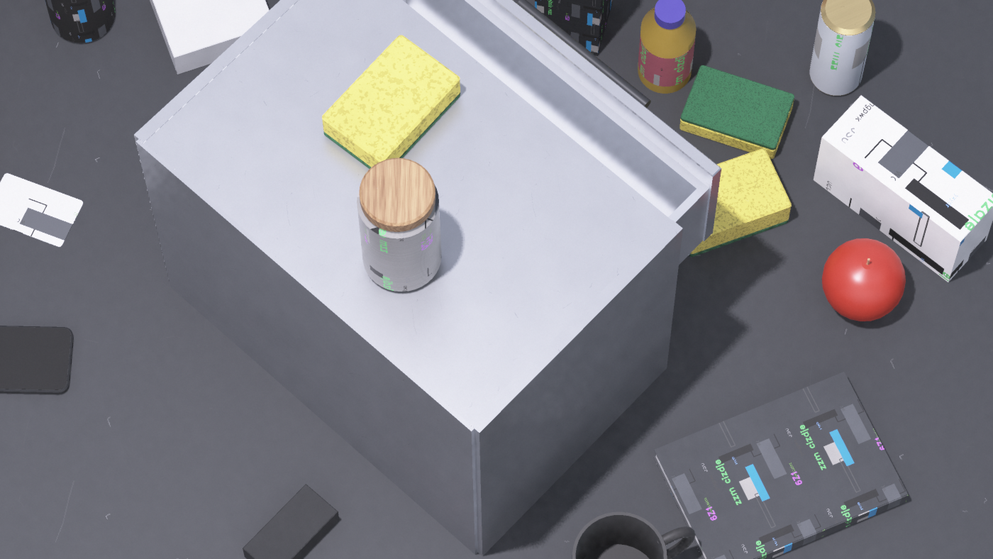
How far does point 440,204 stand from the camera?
276.5 cm

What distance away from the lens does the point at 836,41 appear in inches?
120.43

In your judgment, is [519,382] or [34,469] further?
[34,469]

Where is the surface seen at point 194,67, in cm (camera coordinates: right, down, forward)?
(-30.4, -21.3, 317.5)

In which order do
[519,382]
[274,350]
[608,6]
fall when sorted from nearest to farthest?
[519,382] → [274,350] → [608,6]

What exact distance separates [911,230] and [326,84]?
0.613 m

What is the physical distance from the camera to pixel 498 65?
9.675ft

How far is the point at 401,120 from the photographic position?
9.060 ft

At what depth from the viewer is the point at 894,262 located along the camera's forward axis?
301.5cm

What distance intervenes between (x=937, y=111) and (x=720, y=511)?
490 mm

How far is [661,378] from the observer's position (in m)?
3.037

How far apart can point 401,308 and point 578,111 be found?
0.288 m

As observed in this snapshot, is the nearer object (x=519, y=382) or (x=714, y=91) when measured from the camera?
(x=519, y=382)

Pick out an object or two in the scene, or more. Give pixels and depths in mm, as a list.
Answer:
- mug (628, 539): 2946 mm
- box (293, 528): 2948 mm

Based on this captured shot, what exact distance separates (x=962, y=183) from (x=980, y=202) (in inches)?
1.03

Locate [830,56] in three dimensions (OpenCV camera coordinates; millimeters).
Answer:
(327, -219, 3090)

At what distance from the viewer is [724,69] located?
317.5 cm

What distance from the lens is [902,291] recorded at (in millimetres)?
3025
